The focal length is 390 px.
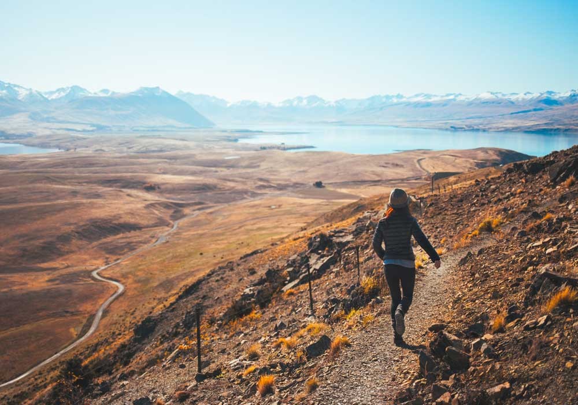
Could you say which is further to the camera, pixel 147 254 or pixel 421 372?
pixel 147 254

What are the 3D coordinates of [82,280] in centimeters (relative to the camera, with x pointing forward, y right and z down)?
(6003, -3185, 1207)

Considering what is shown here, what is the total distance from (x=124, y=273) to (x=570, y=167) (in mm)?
60132

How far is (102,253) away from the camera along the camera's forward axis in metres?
78.6

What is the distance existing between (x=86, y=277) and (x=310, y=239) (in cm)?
4695

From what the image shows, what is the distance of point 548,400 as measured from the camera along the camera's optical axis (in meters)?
5.45

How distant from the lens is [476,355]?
7.08m

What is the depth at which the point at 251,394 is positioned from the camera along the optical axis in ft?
31.3

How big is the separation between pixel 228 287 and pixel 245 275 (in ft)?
7.84

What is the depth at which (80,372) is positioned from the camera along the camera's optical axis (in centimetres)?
2323

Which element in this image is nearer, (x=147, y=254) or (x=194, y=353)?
(x=194, y=353)

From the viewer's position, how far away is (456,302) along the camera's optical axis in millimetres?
9766

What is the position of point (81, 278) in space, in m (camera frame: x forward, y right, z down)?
(61.50, -32.82, 12.00)

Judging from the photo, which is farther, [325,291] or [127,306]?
[127,306]

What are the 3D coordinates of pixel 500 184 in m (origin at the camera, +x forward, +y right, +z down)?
(21.94, 11.93, -0.99)

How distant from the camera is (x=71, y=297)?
170 ft

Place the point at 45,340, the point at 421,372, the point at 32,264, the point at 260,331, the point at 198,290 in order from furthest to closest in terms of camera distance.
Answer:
the point at 32,264 → the point at 45,340 → the point at 198,290 → the point at 260,331 → the point at 421,372

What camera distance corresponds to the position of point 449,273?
1220 centimetres

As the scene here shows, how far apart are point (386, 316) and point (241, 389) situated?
4.28 m

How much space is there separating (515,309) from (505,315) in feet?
1.00

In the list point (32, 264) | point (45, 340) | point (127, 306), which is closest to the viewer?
point (45, 340)

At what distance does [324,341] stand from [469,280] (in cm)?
438

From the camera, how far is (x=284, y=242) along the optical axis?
44.5 m
